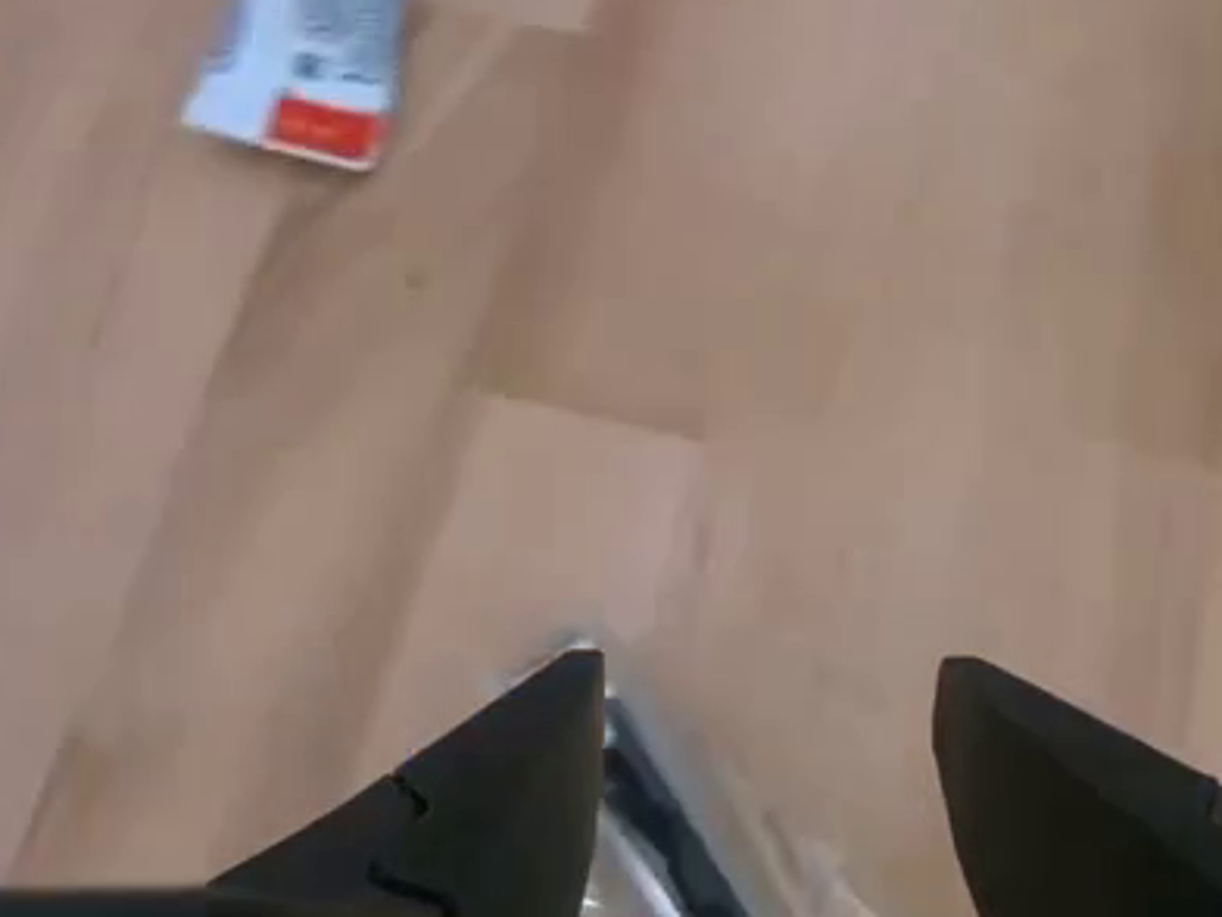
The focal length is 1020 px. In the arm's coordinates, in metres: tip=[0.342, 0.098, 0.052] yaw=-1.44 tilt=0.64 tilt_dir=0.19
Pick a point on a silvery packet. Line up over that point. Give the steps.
Silvery packet: at (712, 874)
Where the gripper would land: (777, 730)
Gap right in the picture ~ -0.011 m
Gap up in the picture ~ -0.023 m
Picture right, in the arm's axes = (cos(yaw), sin(yaw)) = (cos(-1.44), sin(-1.44)) = (0.130, -0.991)
Picture up, in the arm's axes = (-sin(yaw), cos(yaw)) = (0.991, 0.130)
Move = gap right * picture right + gap up * picture up = -0.011 * (0.130, -0.991) + (-0.023) * (0.991, 0.130) = (-0.024, 0.008) m
New position = tip + move = (0.342, 0.098) + (-0.024, 0.008) = (0.318, 0.106) m
Distance to move = sqrt((-0.024)**2 + 0.008**2) = 0.025 m
Lined up already (within 0.02 m)? 0.025 >= 0.02, so no
